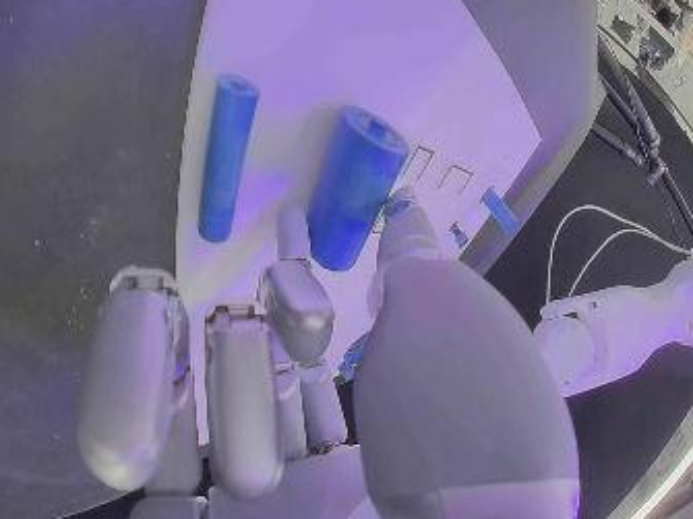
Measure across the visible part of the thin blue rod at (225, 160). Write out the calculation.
Actual span ≈ 4.8 cm
Edge pixels: (212, 240), (239, 77)
Span in the image = sqrt((239 - 212)^2 + (240 - 77)^2) = 165 px
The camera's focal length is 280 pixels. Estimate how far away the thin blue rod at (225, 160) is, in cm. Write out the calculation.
Distance = focal length * actual span / span in the image = 280 * 4.8 / 165 = 8.1 cm
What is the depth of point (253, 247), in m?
0.138
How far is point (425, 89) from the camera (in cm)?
13.4
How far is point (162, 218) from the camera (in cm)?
9.8
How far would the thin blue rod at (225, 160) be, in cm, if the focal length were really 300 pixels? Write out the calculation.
Distance = focal length * actual span / span in the image = 300 * 4.8 / 165 = 8.7 cm
